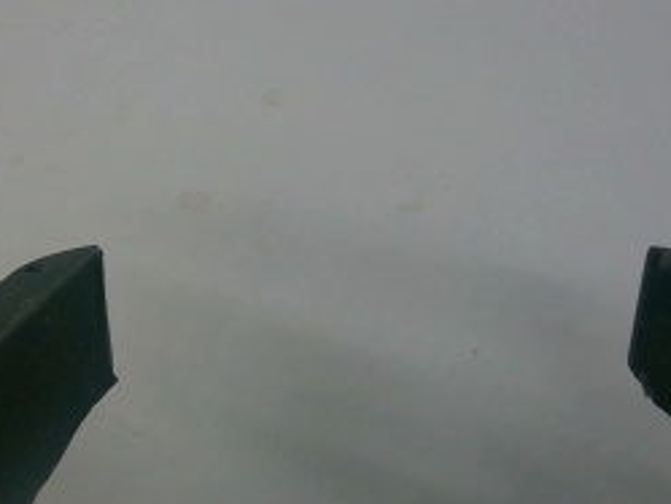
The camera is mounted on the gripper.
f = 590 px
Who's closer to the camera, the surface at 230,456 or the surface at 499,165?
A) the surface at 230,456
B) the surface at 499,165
A)

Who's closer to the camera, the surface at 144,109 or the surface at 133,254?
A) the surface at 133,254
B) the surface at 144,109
A)

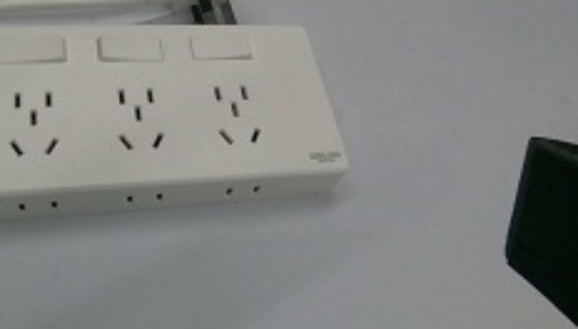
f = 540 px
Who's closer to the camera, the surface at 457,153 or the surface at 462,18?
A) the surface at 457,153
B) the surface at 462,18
A)

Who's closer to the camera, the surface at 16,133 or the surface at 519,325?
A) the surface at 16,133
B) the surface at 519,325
A)

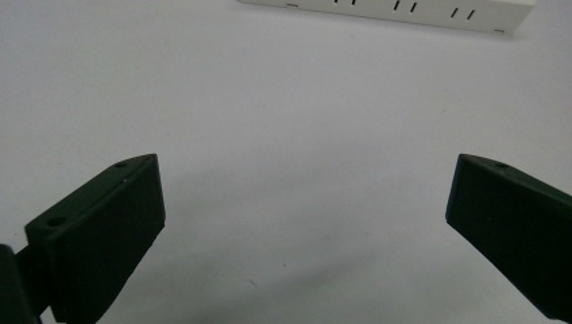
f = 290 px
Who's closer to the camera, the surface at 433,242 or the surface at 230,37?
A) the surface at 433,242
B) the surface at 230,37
A)

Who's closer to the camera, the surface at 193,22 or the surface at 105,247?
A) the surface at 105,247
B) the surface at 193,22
A)

